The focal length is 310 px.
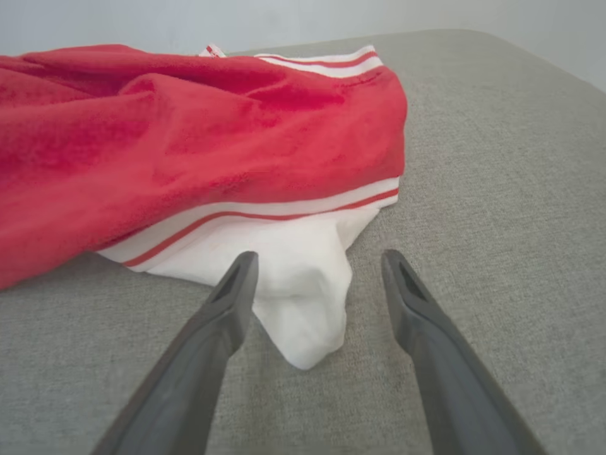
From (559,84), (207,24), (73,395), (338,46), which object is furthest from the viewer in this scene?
(207,24)

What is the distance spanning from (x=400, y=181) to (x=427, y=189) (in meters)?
0.016

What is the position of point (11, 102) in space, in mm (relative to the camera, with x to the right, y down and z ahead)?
(-169, -73, 191)

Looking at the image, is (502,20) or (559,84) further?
(502,20)

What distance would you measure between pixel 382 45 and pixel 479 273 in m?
0.309

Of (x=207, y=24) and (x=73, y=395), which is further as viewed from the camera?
(x=207, y=24)

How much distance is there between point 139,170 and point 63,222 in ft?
0.134

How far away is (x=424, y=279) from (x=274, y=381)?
0.080m

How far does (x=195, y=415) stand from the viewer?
0.064m

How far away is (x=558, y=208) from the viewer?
15.1 cm

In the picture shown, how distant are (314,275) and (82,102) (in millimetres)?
171

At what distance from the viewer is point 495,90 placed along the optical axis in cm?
24.8

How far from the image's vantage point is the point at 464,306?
0.422 ft

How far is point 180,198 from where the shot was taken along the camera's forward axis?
5.19 inches

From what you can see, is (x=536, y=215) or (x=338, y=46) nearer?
(x=536, y=215)

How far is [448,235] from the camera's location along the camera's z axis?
15.2 centimetres

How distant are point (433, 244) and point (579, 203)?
8.5 centimetres

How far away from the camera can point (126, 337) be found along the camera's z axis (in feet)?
0.456

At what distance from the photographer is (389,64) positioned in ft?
0.980

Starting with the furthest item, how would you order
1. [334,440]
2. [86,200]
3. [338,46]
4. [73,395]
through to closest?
[338,46]
[86,200]
[73,395]
[334,440]

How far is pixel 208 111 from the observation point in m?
0.156

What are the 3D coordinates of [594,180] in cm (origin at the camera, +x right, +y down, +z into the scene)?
(16.6, -2.8, 16.1)

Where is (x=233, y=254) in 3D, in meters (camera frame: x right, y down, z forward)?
(-0.030, 0.012, 0.138)
